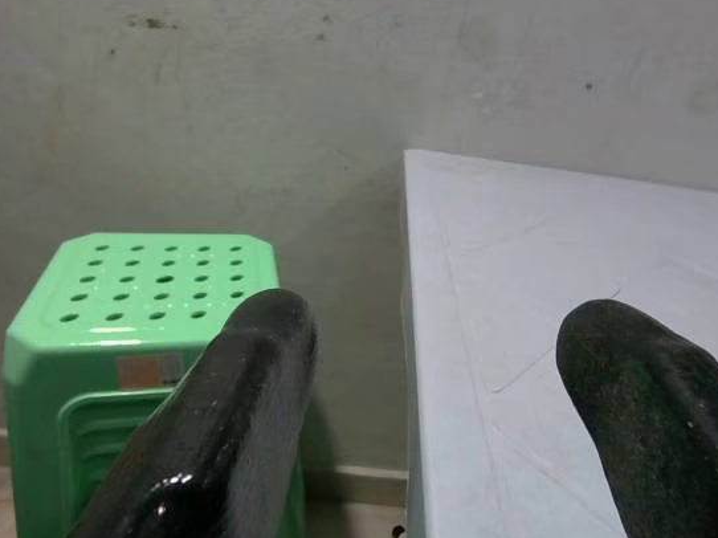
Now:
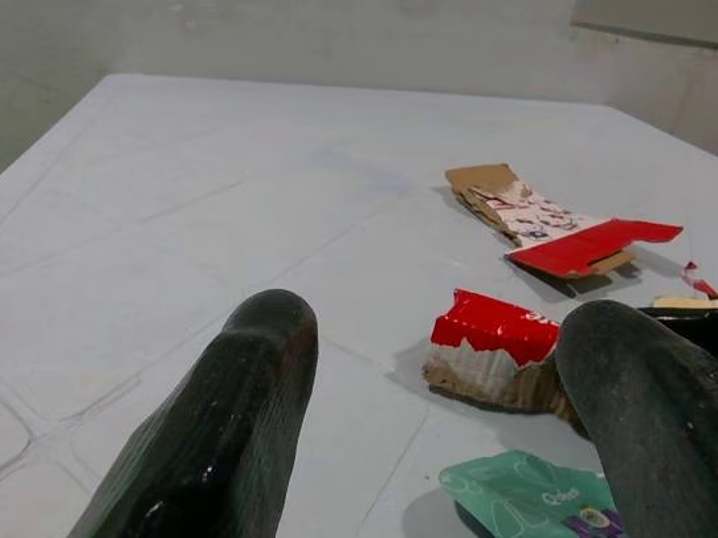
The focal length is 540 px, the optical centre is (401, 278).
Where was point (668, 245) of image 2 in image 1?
out of view
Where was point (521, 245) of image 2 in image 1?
out of view
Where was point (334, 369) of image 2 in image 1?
out of view
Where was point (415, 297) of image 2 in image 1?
out of view
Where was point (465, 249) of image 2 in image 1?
out of view
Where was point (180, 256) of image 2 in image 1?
hidden
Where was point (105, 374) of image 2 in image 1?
hidden
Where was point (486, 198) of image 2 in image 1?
out of view
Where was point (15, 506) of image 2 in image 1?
out of view
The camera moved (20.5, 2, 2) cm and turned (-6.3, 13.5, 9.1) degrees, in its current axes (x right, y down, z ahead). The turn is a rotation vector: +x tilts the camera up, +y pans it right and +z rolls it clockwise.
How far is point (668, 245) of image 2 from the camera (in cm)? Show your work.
In image 1: out of view, so can't triangulate
Depth by eye ~ 41.4 cm
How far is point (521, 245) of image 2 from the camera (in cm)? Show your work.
In image 1: out of view, so can't triangulate
Depth by eye ~ 36.6 cm
